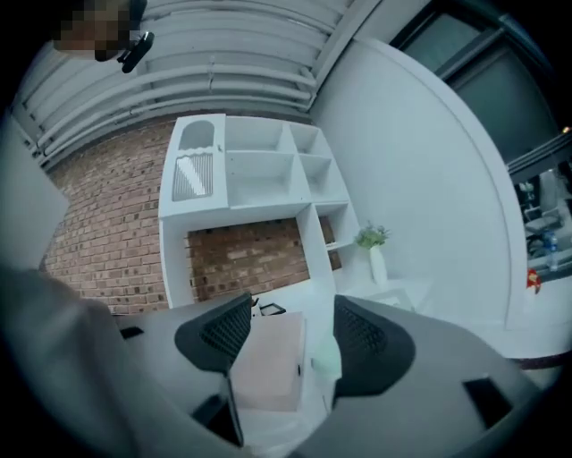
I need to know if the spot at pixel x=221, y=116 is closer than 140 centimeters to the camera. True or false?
True

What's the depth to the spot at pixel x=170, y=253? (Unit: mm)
455

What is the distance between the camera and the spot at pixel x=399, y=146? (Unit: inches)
24.2

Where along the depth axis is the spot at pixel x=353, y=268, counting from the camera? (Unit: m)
0.821

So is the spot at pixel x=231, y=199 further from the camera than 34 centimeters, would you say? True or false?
True

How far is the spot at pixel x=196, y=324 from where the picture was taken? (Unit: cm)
4.7

